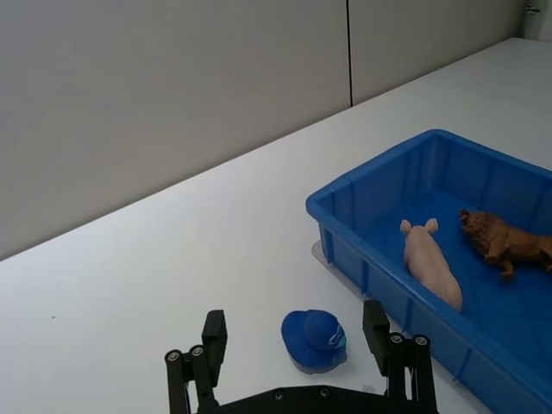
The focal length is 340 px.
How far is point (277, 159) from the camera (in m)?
0.498
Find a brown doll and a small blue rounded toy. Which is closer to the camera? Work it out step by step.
Brown doll: at (498, 241), depth ≈ 28.1 cm
Small blue rounded toy: at (315, 340), depth ≈ 23.9 cm
Depths: 23.9 < 28.1
Answer: small blue rounded toy
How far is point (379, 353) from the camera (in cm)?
15.8
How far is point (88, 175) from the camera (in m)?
0.437
